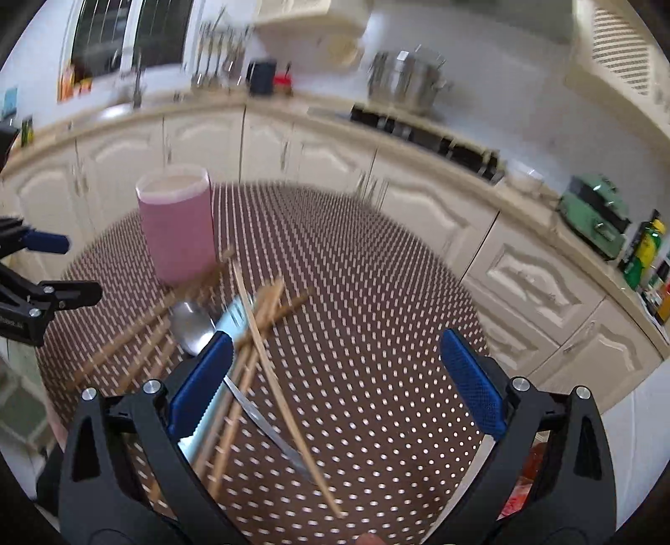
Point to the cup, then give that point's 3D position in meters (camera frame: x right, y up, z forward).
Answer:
(176,226), at (-0.154, 0.031, 0.212)

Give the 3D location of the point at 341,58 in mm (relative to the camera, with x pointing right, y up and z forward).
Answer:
(25, 1168, 1176)

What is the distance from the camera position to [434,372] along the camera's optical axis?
228mm

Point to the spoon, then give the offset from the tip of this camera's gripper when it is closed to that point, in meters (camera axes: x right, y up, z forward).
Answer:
(191, 327), offset (-0.114, -0.017, 0.043)

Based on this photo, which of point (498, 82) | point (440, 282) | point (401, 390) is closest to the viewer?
point (401, 390)

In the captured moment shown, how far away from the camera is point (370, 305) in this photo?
285 mm

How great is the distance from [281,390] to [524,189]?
0.82 meters

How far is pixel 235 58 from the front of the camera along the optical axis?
1.23 metres

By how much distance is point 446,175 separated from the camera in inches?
24.13

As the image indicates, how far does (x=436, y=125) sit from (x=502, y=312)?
67.2 cm

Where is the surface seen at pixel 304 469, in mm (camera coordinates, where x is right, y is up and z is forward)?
(-23, -151, 139)

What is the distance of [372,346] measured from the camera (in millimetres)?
242

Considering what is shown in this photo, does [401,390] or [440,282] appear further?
[440,282]

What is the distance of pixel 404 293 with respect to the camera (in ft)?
1.02

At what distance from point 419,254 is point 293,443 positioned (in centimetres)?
31.8

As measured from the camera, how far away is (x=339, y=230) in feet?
1.30

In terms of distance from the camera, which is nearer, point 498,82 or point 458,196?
point 458,196

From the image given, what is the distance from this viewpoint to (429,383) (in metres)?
0.22

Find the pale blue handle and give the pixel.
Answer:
[209,414]

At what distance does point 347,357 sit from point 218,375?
0.15 m
